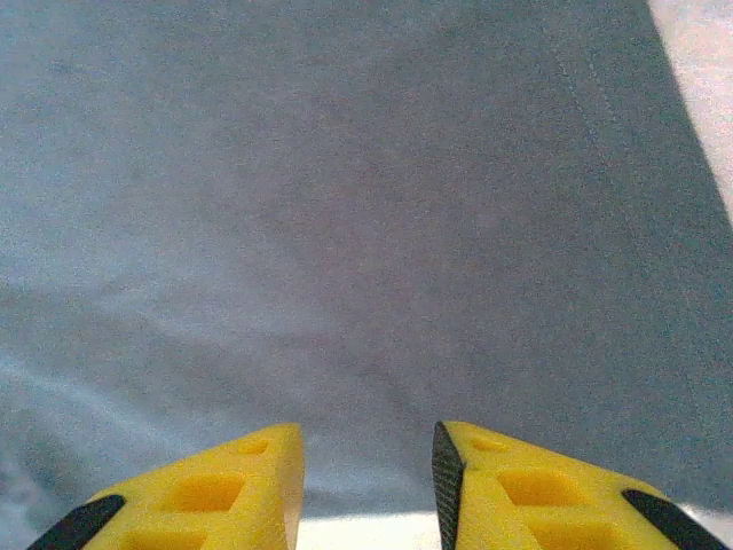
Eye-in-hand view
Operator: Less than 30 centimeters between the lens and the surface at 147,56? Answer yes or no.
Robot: Yes.
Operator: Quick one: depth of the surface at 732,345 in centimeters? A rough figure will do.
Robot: 12 centimeters.
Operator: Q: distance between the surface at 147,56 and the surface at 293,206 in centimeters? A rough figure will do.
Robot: 10 centimeters.
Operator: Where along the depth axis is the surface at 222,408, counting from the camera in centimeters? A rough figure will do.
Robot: 21 centimeters.
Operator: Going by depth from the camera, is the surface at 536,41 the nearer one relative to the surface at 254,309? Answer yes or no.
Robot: Yes.
